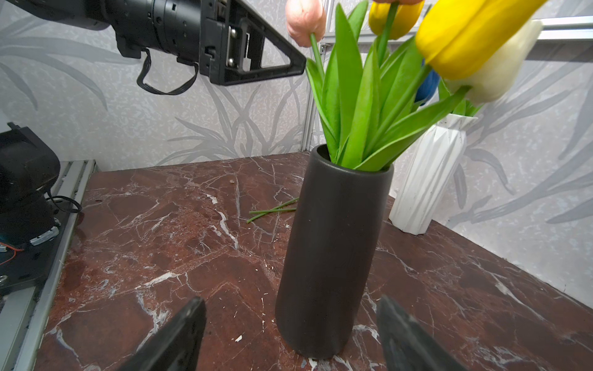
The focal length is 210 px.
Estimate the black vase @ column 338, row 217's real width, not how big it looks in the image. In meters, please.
~0.078 meters
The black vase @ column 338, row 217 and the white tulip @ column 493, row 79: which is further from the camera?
the black vase
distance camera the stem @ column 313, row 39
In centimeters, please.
~16.6 centimeters
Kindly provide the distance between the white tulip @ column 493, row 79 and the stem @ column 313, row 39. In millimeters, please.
~119 millimeters
